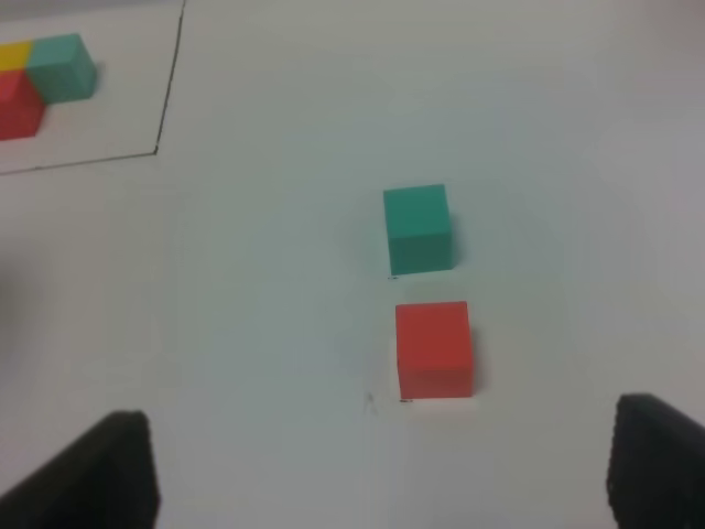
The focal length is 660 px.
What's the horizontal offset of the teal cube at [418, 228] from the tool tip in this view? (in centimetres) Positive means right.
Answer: +3.7
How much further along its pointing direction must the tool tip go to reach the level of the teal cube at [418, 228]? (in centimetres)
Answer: 27.4
